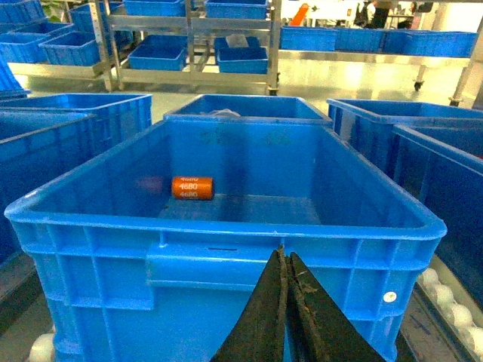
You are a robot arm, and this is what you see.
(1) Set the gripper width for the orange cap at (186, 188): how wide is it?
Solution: 45 mm.
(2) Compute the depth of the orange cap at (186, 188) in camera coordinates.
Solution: 589 mm.
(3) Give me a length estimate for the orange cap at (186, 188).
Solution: 79 mm.
